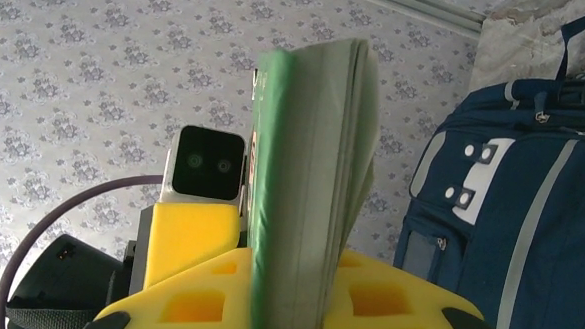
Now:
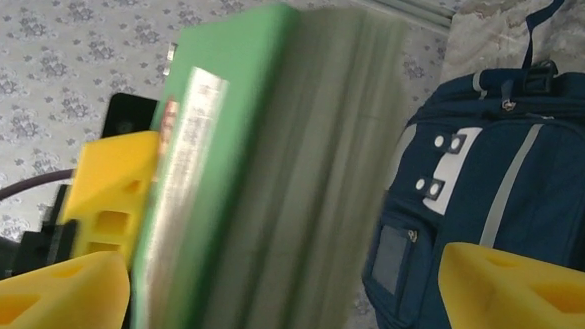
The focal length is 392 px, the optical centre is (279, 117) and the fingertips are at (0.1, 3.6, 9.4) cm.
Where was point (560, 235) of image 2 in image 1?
out of view
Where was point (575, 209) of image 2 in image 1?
out of view
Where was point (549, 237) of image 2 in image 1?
[582, 257]
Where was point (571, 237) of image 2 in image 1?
out of view
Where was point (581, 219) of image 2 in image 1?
out of view
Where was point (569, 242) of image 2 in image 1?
out of view
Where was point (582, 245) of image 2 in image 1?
out of view
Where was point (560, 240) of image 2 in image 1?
out of view
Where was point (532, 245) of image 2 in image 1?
[564, 264]
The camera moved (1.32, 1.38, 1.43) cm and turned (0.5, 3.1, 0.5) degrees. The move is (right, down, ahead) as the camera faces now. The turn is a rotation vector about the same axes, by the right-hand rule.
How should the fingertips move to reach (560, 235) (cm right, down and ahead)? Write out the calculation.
In image 1: out of view, so can't triangulate
Depth: about 26.8 cm
Right of the camera: about 19.5 cm
Down from the camera: about 8.2 cm
From the fingertips = (right, down, depth) - fingertips = (19.5, 8.2, 26.8) - (0.1, 3.6, 9.4) = (19.4, 4.6, 17.4) cm
Between the fingers? no
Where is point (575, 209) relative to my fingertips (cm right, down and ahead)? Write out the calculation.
In image 1: out of view, so can't triangulate
Depth: about 26.7 cm
Right of the camera: about 20.5 cm
Down from the camera: about 6.4 cm
From the fingertips = (right, down, depth) - fingertips = (20.5, 6.4, 26.7) - (0.1, 3.6, 9.4) = (20.4, 2.8, 17.3) cm
Between the fingers? no
